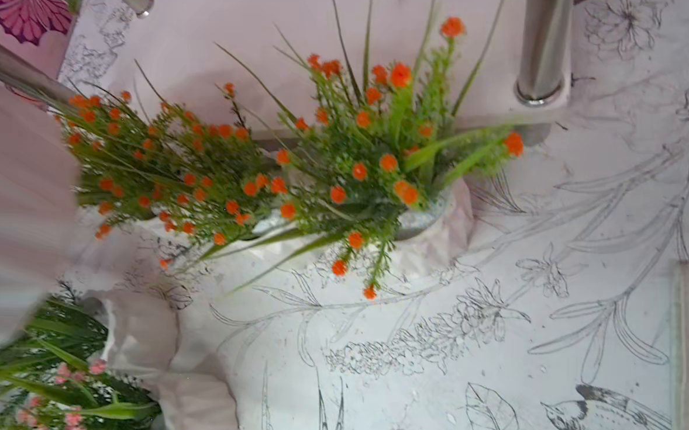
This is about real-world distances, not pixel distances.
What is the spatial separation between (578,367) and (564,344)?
1.6 centimetres

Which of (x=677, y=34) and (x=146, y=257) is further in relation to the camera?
(x=146, y=257)

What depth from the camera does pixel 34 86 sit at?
0.394 m

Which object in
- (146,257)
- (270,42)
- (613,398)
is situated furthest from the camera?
(146,257)

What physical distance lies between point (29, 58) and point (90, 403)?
74.3 cm

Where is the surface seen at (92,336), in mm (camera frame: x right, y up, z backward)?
(-241, -108, -359)

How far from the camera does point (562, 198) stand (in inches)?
12.65

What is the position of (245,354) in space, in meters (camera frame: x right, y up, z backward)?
(-0.101, -0.132, -0.388)

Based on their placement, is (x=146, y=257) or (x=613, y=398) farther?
(x=146, y=257)

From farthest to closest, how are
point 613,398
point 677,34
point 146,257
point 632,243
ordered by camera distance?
point 146,257 → point 677,34 → point 632,243 → point 613,398

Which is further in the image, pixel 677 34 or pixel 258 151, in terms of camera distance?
pixel 677 34

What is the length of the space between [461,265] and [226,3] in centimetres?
37.2

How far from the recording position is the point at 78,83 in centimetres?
66.0

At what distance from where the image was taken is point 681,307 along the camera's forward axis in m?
0.265

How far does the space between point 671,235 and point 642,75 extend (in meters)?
0.122

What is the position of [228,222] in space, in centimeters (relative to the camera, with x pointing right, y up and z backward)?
(-8.1, -0.5, -27.1)

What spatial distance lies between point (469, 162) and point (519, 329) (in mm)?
157

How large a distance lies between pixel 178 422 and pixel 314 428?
11.5cm

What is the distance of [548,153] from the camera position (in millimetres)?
336

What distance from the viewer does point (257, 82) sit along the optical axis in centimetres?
39.8

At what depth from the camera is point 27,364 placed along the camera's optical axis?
0.320m

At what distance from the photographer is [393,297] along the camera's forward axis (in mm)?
349

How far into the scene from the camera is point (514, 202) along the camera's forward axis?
1.097 feet
